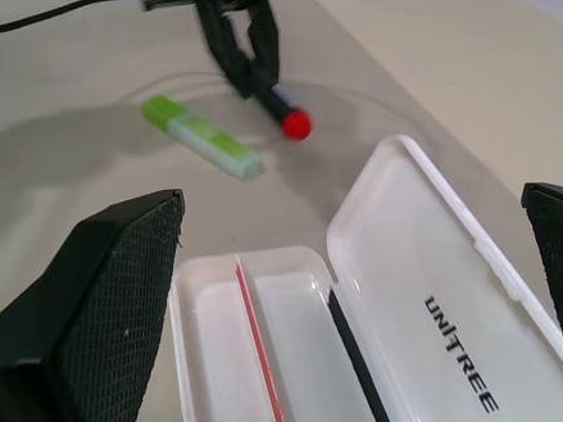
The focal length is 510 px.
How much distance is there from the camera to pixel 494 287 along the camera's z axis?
0.190 meters

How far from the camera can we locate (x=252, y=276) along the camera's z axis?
12.30 inches

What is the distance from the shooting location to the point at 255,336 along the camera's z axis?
28.1 centimetres

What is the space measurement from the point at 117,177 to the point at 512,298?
10.83 inches

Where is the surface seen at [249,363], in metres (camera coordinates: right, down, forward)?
(-0.016, 0.080, 0.272)

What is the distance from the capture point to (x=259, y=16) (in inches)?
12.46

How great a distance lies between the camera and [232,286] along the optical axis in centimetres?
30.9

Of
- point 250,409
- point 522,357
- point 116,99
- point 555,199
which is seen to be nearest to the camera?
point 555,199

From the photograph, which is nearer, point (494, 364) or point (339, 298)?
point (494, 364)

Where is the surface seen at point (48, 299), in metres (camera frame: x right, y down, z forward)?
(-0.029, 0.011, 0.065)

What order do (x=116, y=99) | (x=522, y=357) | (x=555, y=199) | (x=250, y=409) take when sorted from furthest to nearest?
1. (x=116, y=99)
2. (x=250, y=409)
3. (x=522, y=357)
4. (x=555, y=199)

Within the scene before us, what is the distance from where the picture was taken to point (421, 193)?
22.9 cm

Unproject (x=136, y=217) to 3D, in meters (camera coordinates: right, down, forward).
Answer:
(-0.023, 0.001, 0.082)

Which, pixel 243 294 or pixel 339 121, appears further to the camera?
pixel 339 121

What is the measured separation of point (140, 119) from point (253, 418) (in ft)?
0.856

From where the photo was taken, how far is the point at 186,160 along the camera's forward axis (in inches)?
15.13

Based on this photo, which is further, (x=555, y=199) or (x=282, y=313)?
(x=282, y=313)

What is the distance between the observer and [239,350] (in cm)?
27.8

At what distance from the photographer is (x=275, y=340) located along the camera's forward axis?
0.926ft

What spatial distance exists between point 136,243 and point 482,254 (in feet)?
0.505

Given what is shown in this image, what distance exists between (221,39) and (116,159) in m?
0.130

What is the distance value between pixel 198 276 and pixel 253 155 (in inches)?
4.39

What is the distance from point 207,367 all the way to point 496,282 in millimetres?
156
